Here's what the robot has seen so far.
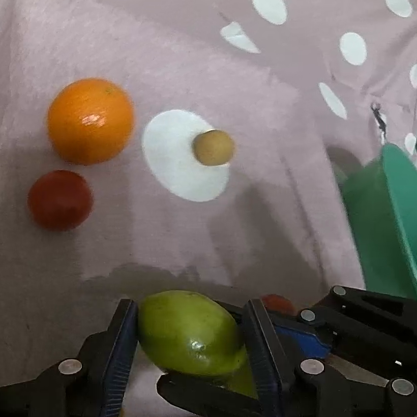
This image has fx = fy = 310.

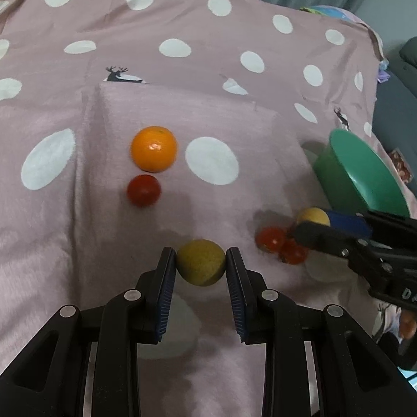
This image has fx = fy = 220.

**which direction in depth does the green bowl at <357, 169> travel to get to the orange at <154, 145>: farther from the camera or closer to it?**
Closer

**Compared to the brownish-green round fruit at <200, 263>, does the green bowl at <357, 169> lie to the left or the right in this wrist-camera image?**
Right

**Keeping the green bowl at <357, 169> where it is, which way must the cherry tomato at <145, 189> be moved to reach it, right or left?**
Right

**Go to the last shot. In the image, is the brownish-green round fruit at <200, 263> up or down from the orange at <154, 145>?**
Down

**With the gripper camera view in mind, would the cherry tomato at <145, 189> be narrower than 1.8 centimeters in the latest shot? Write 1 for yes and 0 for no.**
0

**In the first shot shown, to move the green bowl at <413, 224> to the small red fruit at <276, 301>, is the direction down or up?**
Down

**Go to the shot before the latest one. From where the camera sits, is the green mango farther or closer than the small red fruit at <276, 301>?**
Closer

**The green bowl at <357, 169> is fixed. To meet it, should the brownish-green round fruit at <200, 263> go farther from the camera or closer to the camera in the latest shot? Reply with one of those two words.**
Farther

